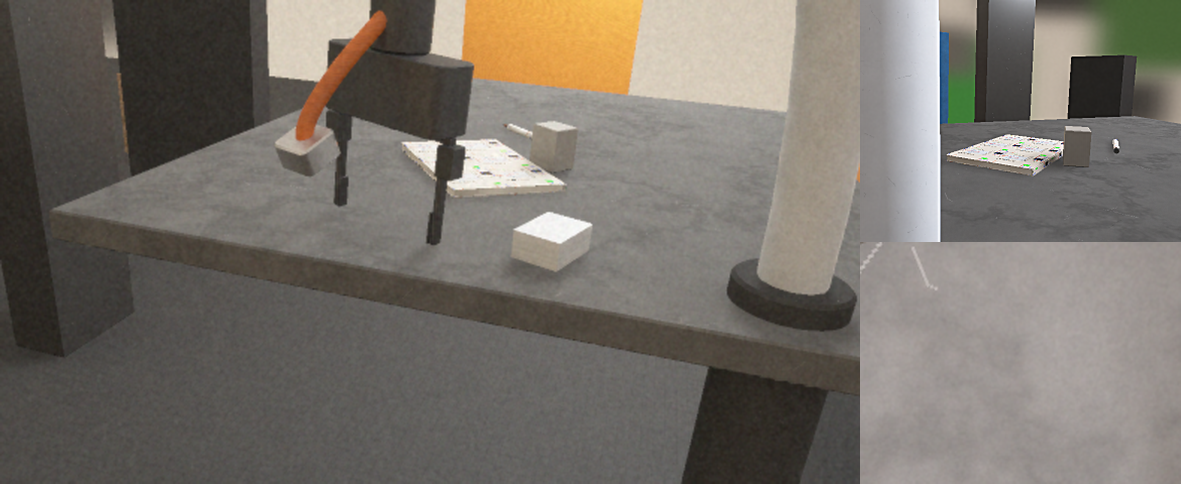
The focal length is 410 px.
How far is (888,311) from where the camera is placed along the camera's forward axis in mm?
76

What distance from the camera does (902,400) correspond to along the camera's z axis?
0.082 meters

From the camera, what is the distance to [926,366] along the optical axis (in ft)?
0.264

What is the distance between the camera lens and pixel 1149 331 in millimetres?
88

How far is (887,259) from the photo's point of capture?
74 millimetres
